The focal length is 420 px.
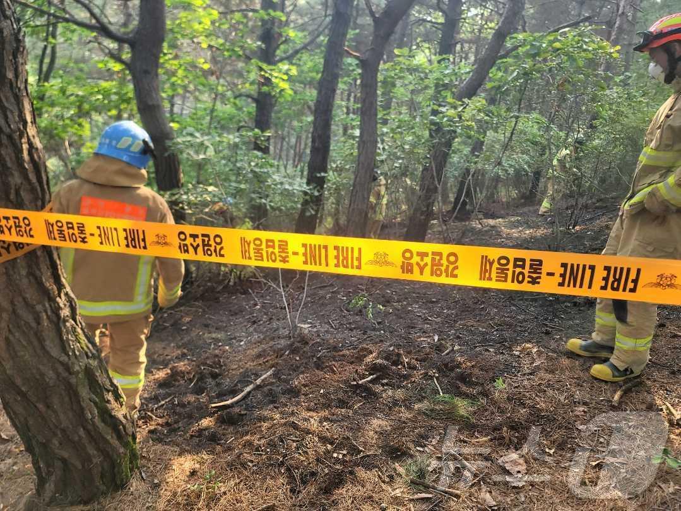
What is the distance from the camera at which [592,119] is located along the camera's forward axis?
17.6 feet

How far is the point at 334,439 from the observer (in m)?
2.36

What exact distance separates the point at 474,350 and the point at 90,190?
2.97 metres

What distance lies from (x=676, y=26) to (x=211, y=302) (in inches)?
198

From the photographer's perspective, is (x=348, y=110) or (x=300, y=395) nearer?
(x=300, y=395)

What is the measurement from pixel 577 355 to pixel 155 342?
4.03 m

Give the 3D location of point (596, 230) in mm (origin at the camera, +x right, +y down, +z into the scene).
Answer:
(3331, -328, 5422)

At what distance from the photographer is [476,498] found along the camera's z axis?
6.36ft

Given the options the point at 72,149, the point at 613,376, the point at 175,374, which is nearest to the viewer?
the point at 613,376

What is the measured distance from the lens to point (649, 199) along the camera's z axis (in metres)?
2.45

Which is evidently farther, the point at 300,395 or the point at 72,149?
the point at 72,149

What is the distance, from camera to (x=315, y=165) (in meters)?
6.10

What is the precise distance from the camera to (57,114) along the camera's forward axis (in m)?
7.30

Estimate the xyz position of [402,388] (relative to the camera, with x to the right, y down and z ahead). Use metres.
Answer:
(0.42, 0.89, 2.80)

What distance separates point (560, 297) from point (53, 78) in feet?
34.0

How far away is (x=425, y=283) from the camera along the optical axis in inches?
198

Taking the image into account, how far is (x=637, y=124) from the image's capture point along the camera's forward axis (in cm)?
537

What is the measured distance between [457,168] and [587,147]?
2.87 m

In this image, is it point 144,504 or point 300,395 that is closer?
point 144,504

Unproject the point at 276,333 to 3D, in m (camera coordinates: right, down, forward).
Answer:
(-0.64, 0.78, 4.18)

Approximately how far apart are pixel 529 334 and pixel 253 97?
8310 millimetres

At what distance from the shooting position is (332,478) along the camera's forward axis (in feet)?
6.94

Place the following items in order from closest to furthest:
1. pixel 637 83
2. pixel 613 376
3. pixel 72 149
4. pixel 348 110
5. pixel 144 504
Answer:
pixel 144 504, pixel 613 376, pixel 637 83, pixel 72 149, pixel 348 110
